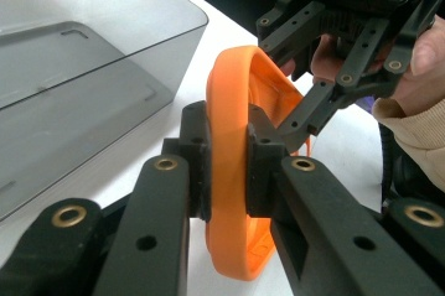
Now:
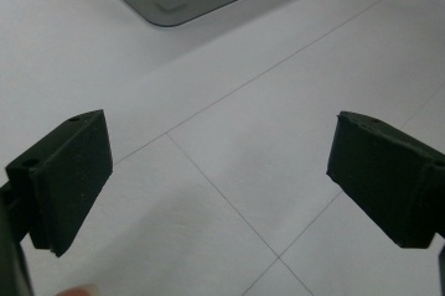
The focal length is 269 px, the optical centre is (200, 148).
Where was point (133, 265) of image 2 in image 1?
out of view
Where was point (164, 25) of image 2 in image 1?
out of view
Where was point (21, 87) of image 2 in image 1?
out of view
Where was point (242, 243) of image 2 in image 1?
out of view
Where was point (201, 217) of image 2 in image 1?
out of view
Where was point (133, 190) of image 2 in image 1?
out of view
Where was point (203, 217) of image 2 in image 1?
out of view
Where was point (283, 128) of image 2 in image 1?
out of view
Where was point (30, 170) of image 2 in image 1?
on the gripper
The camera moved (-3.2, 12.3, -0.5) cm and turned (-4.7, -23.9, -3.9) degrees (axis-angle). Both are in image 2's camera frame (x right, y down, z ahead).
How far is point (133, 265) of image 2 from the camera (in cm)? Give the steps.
Same point in image 1: out of view, so can't triangulate
Depth ≈ 12.3 cm
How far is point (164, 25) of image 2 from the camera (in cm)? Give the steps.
Same point in image 1: out of view, so can't triangulate
Depth ≈ 21.3 cm
